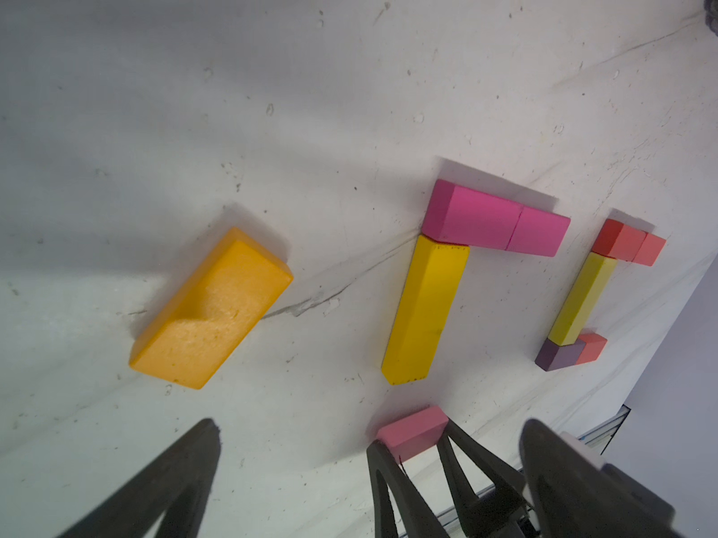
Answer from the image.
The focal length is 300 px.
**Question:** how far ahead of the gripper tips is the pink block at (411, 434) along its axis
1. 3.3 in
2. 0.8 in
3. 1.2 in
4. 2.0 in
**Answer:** 1.

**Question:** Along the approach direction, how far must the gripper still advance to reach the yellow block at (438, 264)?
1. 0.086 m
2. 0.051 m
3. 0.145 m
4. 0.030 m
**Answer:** 1.

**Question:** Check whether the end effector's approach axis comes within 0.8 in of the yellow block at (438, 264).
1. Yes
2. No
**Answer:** 2.

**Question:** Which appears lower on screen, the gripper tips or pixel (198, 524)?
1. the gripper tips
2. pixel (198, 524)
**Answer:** 2.

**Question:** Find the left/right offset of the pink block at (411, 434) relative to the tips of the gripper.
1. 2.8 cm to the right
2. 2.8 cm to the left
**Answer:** 1.

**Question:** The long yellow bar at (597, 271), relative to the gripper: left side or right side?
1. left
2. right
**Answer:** 2.

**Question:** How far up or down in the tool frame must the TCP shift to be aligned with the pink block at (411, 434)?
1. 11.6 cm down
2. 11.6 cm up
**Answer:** 1.

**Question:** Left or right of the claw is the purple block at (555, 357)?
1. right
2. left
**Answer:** 1.

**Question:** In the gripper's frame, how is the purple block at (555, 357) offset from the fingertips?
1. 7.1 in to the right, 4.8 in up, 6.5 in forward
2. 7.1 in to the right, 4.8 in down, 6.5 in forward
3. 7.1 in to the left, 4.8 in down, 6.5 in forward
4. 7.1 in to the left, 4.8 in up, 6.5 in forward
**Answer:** 2.

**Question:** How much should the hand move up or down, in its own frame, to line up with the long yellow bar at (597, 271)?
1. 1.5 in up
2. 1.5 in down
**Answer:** 2.

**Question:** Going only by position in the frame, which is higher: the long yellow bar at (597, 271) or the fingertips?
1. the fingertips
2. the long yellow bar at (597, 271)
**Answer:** 2.

